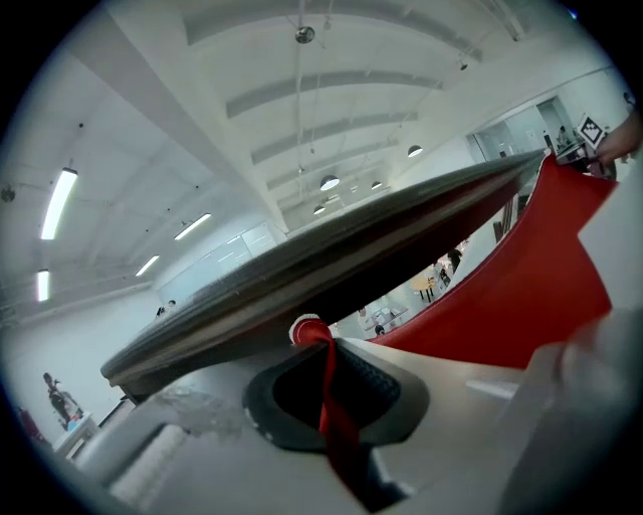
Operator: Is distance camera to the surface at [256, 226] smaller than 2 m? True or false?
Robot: False
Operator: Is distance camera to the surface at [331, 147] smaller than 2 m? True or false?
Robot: False
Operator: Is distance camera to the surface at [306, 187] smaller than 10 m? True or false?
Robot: True
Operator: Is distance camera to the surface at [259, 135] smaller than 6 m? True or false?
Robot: True
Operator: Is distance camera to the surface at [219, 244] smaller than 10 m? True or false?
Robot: True
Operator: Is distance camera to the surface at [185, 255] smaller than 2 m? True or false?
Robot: False
